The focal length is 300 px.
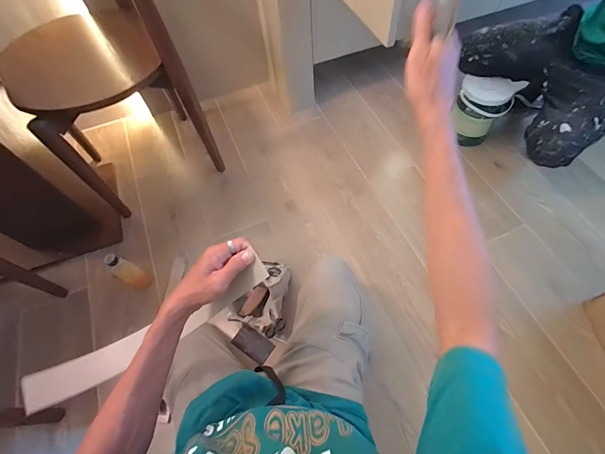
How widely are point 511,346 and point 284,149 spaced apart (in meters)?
1.083

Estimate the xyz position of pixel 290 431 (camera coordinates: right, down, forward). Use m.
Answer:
(-0.016, 0.285, 0.409)

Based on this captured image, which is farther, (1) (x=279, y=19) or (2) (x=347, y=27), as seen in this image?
(2) (x=347, y=27)

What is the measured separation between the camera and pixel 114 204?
1162 mm

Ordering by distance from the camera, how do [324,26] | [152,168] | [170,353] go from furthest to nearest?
[152,168], [324,26], [170,353]

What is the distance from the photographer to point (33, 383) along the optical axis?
1.536 feet

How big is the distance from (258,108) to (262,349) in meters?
1.096

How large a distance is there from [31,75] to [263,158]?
86.8 centimetres

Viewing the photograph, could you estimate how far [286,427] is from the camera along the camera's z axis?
415 millimetres

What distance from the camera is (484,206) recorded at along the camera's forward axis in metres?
1.198

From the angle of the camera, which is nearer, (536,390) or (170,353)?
(170,353)

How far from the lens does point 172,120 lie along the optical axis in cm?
148.2

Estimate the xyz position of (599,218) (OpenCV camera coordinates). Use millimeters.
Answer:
(1046, -30, 998)

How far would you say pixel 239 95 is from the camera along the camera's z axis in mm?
1547

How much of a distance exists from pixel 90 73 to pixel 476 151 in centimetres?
165.4

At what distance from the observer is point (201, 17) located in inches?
52.94

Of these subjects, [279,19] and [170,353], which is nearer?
[170,353]

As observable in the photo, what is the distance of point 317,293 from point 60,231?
1.428 m

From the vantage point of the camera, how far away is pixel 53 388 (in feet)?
1.577

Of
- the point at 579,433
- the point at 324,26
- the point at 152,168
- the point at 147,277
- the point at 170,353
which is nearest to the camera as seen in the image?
the point at 170,353

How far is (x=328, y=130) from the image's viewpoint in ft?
4.420

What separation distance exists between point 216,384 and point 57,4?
1.667 m

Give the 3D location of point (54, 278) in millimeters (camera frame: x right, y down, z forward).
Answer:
(-874, 186, 1128)
